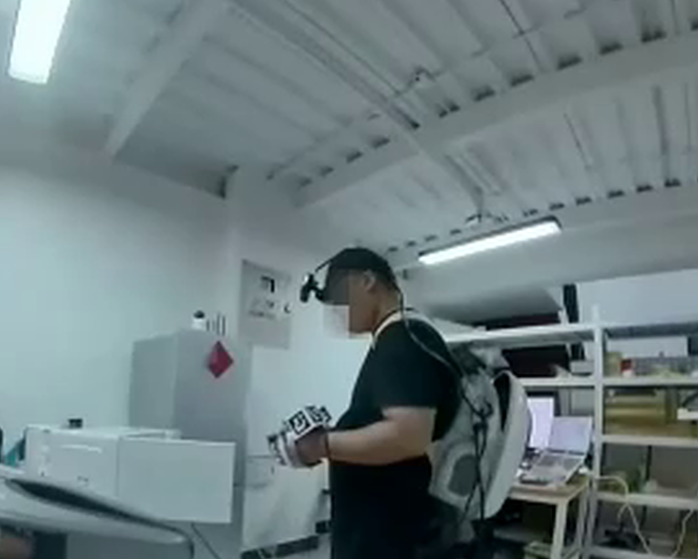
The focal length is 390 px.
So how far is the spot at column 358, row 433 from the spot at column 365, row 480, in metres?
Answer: 0.155 m
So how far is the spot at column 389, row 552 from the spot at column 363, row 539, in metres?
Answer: 0.092 m
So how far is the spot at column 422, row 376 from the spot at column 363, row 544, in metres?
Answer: 0.551 m
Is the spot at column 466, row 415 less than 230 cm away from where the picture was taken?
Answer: yep
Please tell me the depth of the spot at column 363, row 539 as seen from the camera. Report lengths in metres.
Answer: 1.023 m
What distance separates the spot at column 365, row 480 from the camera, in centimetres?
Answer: 108.2 cm
